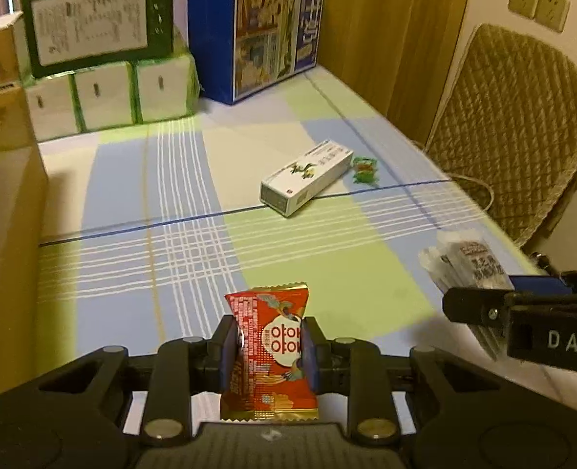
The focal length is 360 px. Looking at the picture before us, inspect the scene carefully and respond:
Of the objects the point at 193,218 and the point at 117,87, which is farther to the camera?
the point at 117,87

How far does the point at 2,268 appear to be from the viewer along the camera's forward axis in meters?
0.198

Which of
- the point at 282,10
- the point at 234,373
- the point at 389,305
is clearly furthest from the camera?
the point at 282,10

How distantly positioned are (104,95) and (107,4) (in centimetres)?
13.0

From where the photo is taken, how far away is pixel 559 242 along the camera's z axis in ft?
2.385

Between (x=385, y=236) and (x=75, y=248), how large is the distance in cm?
31.0

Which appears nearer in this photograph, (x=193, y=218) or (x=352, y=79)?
(x=193, y=218)

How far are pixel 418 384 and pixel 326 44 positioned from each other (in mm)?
809

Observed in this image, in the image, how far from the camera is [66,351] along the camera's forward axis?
0.234 m

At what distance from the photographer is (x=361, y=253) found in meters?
0.348

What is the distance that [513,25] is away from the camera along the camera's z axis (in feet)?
2.227

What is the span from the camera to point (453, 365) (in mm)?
84

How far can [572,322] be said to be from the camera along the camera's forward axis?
9.2 cm

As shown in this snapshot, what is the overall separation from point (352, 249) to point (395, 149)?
226 mm

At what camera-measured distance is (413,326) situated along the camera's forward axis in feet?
0.953

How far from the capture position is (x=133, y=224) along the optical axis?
0.341 m

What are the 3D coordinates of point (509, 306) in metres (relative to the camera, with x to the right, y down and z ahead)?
(0.093, 0.030, 0.131)

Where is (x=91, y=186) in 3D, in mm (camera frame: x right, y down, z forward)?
(-226, -56, 375)

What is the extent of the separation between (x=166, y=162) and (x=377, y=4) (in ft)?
2.108

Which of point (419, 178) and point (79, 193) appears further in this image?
point (419, 178)

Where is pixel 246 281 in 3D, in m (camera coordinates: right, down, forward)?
(-0.036, 0.040, 0.309)

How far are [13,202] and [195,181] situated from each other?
8.04 inches

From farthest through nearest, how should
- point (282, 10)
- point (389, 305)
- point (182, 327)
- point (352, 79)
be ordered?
1. point (352, 79)
2. point (282, 10)
3. point (389, 305)
4. point (182, 327)
